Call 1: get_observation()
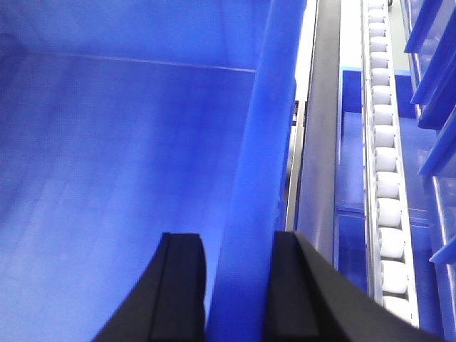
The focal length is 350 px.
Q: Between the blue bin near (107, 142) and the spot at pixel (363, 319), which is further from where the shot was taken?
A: Of the spot at pixel (363, 319) and the blue bin near (107, 142), the one sitting further away is the blue bin near (107, 142).
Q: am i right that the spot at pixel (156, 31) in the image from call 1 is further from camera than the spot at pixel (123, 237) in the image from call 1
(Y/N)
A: Y
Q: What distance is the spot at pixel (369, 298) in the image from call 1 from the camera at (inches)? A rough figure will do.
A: In camera coordinates, the spot at pixel (369, 298) in the image from call 1 has a depth of 3 inches.
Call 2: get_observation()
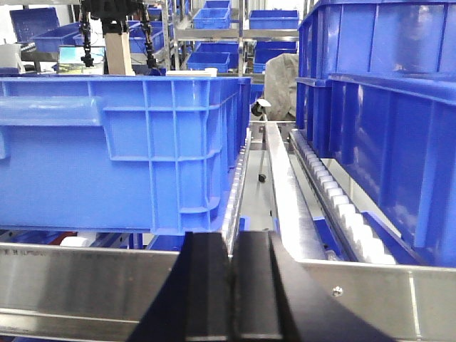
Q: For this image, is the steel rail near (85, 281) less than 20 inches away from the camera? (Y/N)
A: Y
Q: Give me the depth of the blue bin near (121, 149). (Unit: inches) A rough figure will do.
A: In this image, the depth of the blue bin near (121, 149) is roughly 13 inches.
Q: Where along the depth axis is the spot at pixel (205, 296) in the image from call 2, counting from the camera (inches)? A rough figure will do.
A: The range from the camera to the spot at pixel (205, 296) in the image from call 2 is 3 inches.
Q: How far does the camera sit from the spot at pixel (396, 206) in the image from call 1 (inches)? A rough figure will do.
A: The spot at pixel (396, 206) in the image from call 1 is at a depth of 15 inches.
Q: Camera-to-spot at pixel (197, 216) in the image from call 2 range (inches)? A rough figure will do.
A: Seen from the camera, the spot at pixel (197, 216) in the image from call 2 lies at a depth of 14 inches.
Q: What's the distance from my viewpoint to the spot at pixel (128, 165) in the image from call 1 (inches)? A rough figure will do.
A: Along the camera's viewing axis, the spot at pixel (128, 165) in the image from call 1 is 11 inches out.
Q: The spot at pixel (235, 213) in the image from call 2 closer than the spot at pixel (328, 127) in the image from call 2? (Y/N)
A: Y
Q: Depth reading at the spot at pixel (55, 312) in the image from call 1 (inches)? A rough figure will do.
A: The spot at pixel (55, 312) in the image from call 1 has a depth from the camera of 10 inches.
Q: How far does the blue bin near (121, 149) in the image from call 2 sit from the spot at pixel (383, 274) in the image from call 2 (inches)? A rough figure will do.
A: The blue bin near (121, 149) in the image from call 2 lies at a distance from the spot at pixel (383, 274) in the image from call 2 of about 10 inches.
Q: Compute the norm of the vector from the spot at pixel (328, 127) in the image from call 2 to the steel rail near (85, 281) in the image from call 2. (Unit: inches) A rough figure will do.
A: The distance of the spot at pixel (328, 127) in the image from call 2 from the steel rail near (85, 281) in the image from call 2 is about 23 inches.
